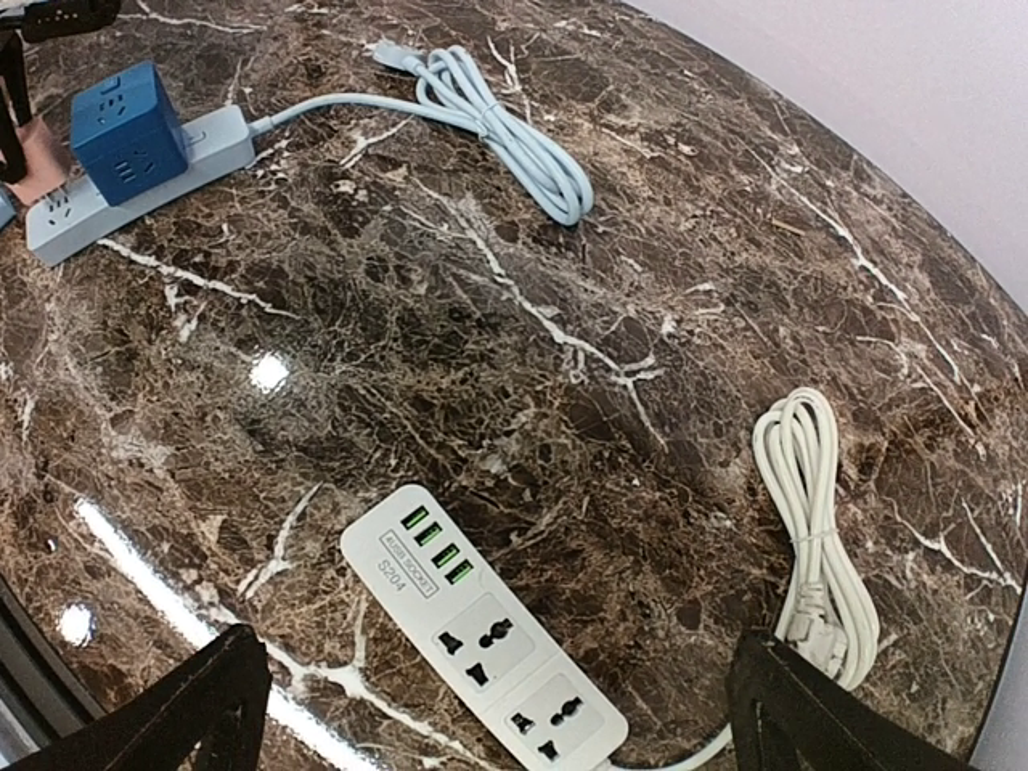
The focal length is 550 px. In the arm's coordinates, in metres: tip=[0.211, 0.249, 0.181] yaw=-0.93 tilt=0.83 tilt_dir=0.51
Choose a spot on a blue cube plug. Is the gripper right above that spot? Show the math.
Blue cube plug: pixel (126, 129)
Going straight down, the gripper lands at: (458, 625)
Error right in the image ≈ -0.200 m
Error up in the image ≈ 0.239 m
Image right, in the arm's axes = (cos(yaw), sin(yaw)) = (cos(-0.93), sin(-0.93)) = (0.598, -0.802)
Image up, in the arm's axes = (-sin(yaw), cos(yaw)) = (0.802, 0.598)
Move = error right × image right + error up × image up = -0.200 × (0.598, -0.802) + 0.239 × (0.802, 0.598) = (0.072, 0.303) m
Goal = tip + move = (0.211, 0.249) + (0.072, 0.303) = (0.283, 0.552) m
Distance to move = √(0.072² + 0.303²) = 0.311 m
Lined up (within 0.02 m)? 0.311 ≥ 0.02, so no
